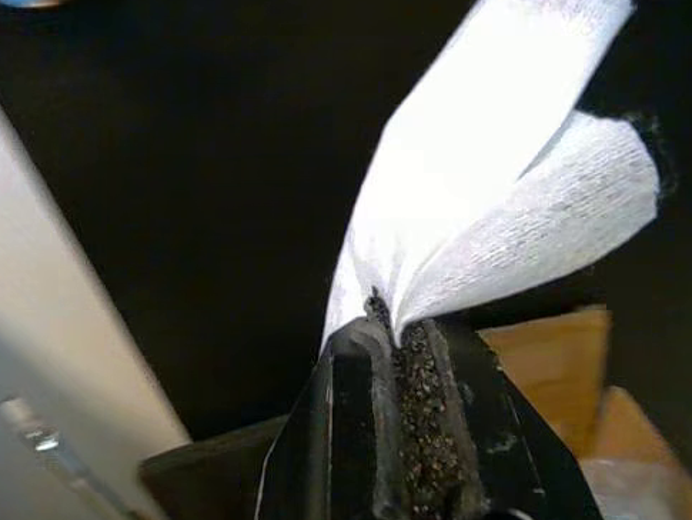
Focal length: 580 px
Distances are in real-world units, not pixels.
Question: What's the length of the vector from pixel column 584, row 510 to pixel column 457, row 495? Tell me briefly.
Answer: Roughly 14 mm in a straight line.

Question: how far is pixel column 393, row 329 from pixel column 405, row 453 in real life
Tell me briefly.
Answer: Somewhere around 23 mm.

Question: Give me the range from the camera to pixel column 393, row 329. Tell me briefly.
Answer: 87 mm or so.

